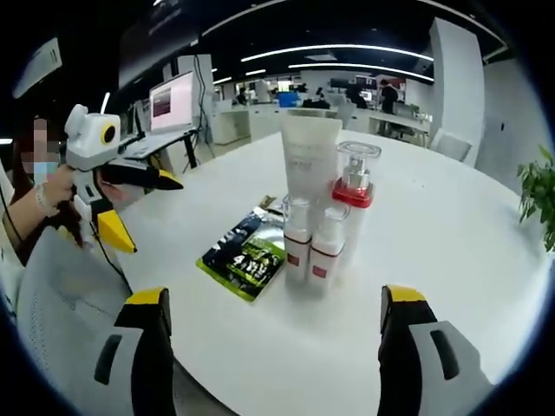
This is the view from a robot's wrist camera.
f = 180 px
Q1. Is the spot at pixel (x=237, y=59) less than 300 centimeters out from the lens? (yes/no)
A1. no

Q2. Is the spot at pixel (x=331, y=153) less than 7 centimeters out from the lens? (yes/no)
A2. no

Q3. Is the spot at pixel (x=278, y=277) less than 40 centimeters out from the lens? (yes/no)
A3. yes

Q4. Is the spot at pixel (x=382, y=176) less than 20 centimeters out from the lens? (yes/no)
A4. no

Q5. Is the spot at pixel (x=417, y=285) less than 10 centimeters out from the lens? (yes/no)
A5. no

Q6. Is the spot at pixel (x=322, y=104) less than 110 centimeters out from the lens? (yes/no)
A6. no

